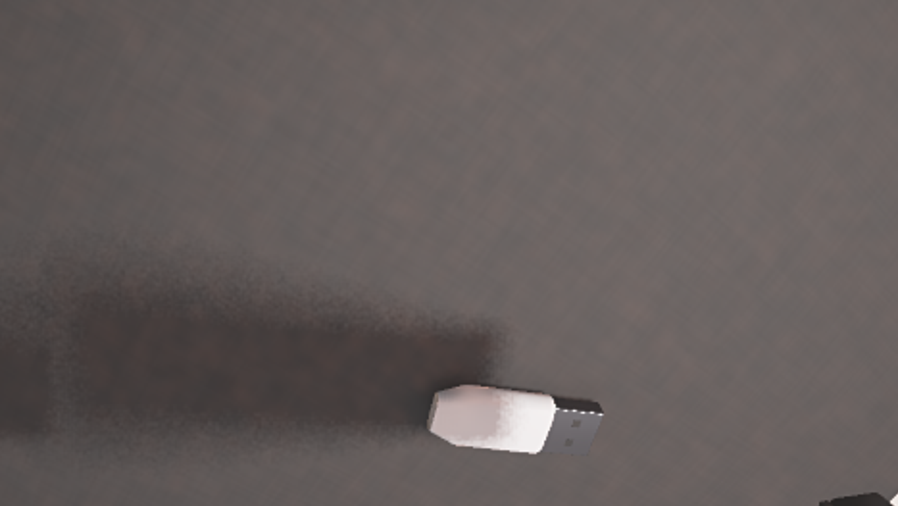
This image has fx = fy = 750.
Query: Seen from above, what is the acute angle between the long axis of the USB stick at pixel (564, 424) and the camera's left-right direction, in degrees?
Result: 13
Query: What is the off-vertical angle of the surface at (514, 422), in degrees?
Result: 89
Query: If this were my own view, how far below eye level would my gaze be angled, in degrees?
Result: 65
